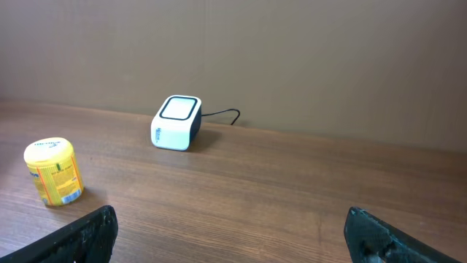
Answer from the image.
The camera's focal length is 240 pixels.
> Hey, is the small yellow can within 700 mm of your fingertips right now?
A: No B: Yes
B
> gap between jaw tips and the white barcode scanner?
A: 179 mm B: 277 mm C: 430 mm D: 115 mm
C
